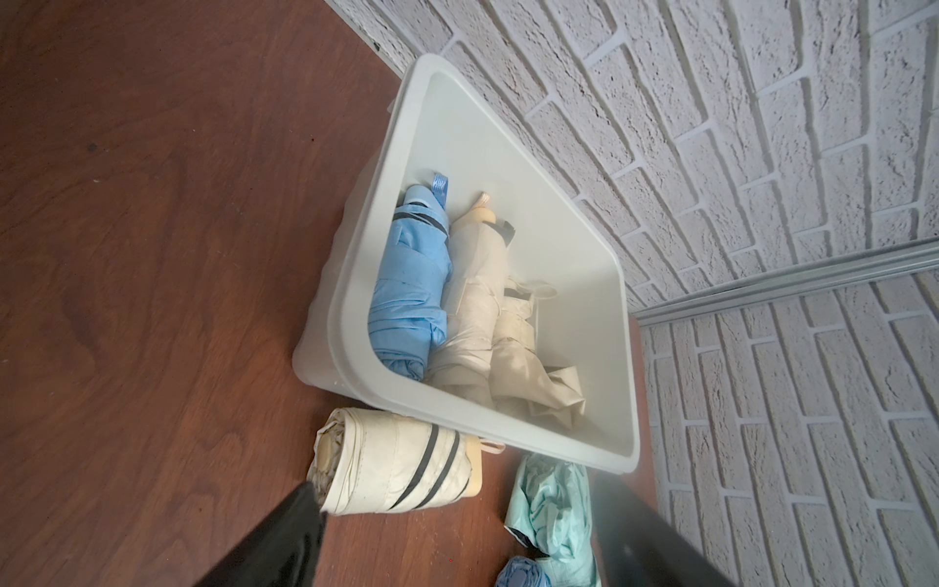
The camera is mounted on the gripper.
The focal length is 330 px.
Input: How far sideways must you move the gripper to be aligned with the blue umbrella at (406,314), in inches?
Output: 1.4 in left
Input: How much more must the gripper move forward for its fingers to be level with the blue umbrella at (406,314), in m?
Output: 0.124 m
